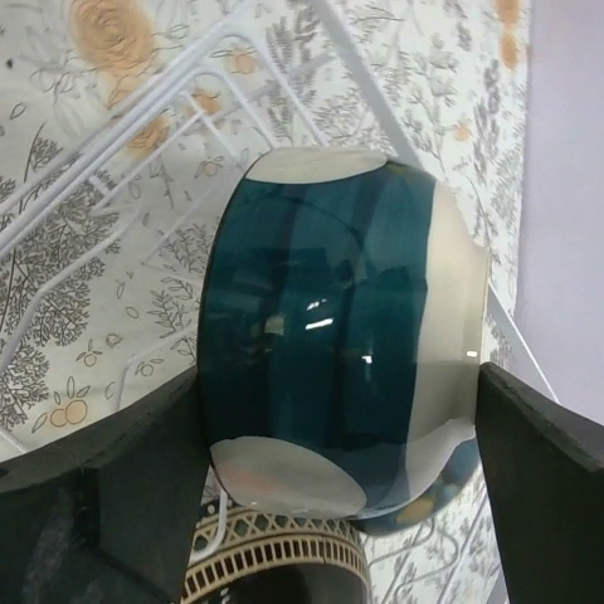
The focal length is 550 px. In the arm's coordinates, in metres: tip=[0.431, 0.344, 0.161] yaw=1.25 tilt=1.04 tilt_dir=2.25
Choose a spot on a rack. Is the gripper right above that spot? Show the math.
Rack: pixel (35, 239)
Where the gripper would land: (344, 375)
Gap right in the picture ≈ -0.040 m
Gap up in the picture ≈ 0.045 m
Picture right, in the arm's axes = (cos(yaw), sin(yaw)) = (cos(1.25), sin(1.25)) = (0.315, 0.949)
Picture up, in the arm's axes = (-sin(yaw), cos(yaw)) = (-0.949, 0.315)
Move = gap right · picture right + gap up · picture up = -0.040 · (0.315, 0.949) + 0.045 · (-0.949, 0.315) = (-0.055, -0.024) m
Goal = tip + move = (0.431, 0.344) + (-0.055, -0.024) = (0.376, 0.320) m
Length of the move = √((-0.055)² + (-0.024)²) = 0.060 m
Lined up (within 0.02 m)? 0.060 ≥ 0.02, so no
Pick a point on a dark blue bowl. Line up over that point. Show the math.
Dark blue bowl: pixel (331, 334)
Where the gripper would land: (344, 375)
Gap right in the picture ≈ -0.022 m
Gap up in the picture ≈ 0.015 m
Picture right, in the arm's axes = (cos(yaw), sin(yaw)) = (cos(1.25), sin(1.25)) = (0.315, 0.949)
Picture up, in the arm's axes = (-sin(yaw), cos(yaw)) = (-0.949, 0.315)
Move = gap right · picture right + gap up · picture up = -0.022 · (0.315, 0.949) + 0.015 · (-0.949, 0.315) = (-0.021, -0.016) m
Goal = tip + move = (0.431, 0.344) + (-0.021, -0.016) = (0.410, 0.328) m
Length of the move = √((-0.021)² + (-0.016)²) = 0.026 m
Lined up before the move (within 0.02 m)? 0.026 ≥ 0.02, so no
